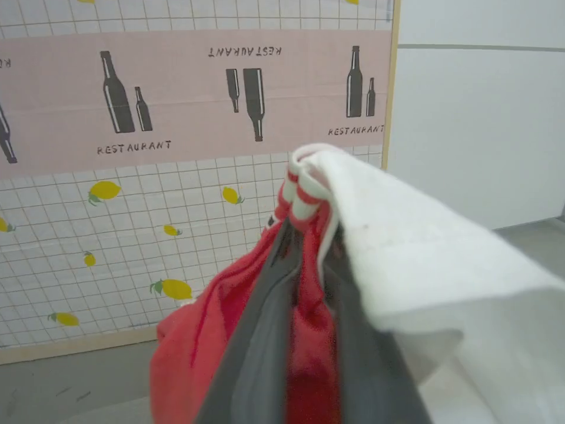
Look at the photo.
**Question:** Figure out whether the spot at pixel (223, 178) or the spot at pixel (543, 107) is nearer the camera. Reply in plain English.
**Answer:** The spot at pixel (223, 178) is the nearer one.

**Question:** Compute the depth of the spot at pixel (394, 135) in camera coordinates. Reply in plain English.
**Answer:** Close to 102.2 centimeters.

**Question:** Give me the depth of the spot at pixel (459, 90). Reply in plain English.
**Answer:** Its depth is about 99.2 centimeters.

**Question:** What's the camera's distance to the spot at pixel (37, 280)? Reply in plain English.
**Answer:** 83.8 centimeters or so.

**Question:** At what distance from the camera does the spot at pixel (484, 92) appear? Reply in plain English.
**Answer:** The depth is 101.1 centimeters.

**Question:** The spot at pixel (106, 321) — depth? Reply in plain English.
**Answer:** Depth: 94.5 centimeters.

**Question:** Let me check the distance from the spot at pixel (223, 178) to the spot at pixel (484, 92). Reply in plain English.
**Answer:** Around 102.2 centimeters, point to point.

